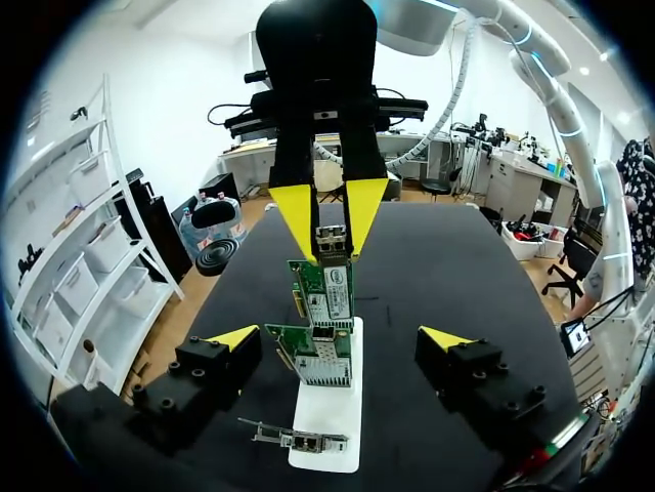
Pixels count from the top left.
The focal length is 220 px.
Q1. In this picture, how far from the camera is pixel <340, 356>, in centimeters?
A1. Estimated at 16.7 cm.

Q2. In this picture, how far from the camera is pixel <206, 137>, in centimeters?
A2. Estimated at 203.9 cm.

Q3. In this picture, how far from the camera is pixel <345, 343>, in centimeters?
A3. Estimated at 15.7 cm.

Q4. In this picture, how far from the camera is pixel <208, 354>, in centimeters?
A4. Estimated at 6.1 cm.

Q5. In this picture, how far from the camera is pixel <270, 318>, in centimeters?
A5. Estimated at 33.4 cm.

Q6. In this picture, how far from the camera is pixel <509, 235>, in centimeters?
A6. Estimated at 138.4 cm.

